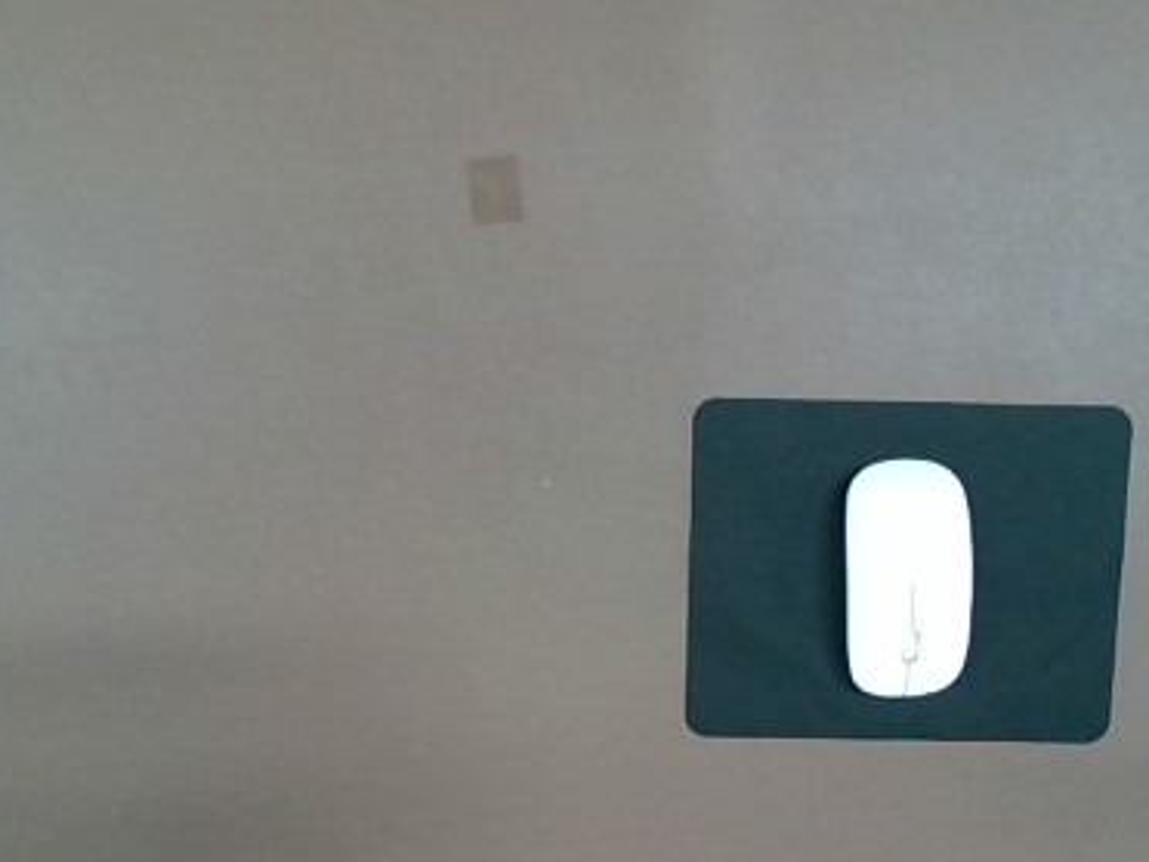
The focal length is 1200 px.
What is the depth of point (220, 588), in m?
0.574
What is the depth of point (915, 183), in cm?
54.4
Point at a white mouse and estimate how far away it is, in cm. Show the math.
Pixel: (909, 545)
Edge pixels: (909, 458), (909, 696)
Span in pixels = 696 - 458 = 238 px
Physical span ~ 11.3 cm
Distance from the camera = focal length * physical span / span in pixels = 1200 * 11.3 / 238 = 57.0 cm
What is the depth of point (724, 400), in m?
0.560
